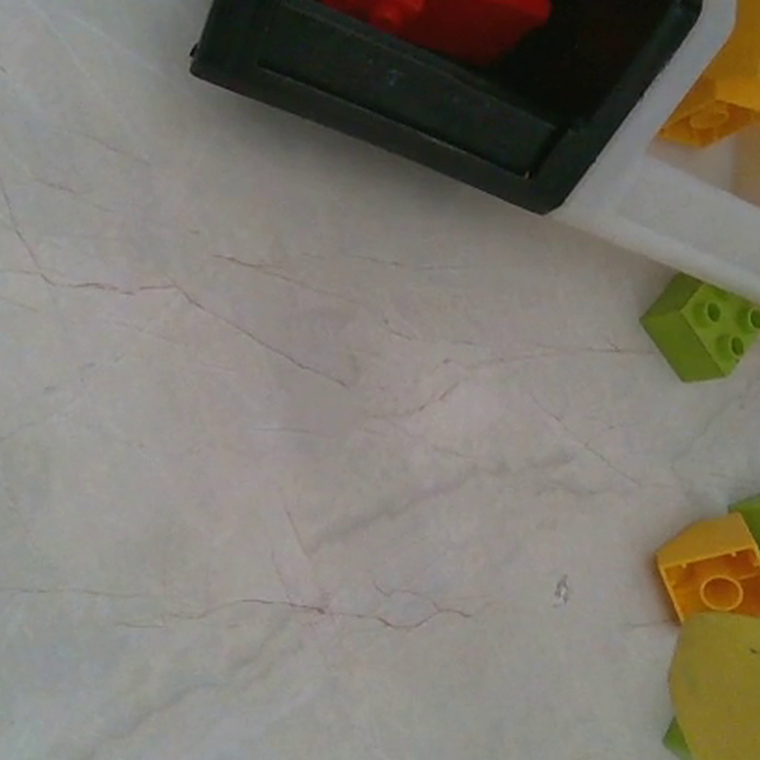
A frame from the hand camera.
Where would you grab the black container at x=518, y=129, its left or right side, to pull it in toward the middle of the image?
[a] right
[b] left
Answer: b
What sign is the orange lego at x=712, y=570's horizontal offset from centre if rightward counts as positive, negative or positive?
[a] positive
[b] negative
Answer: a
